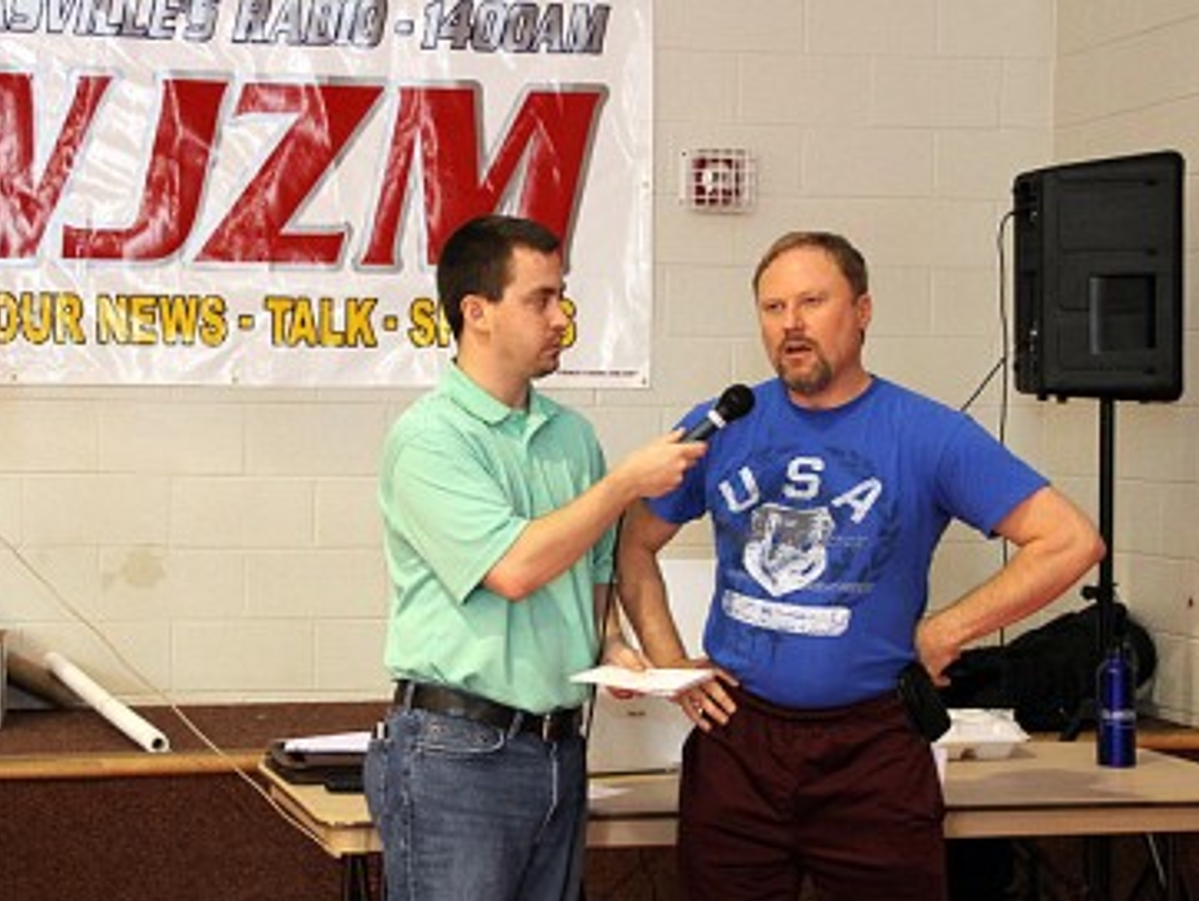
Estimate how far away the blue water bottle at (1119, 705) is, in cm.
458.6
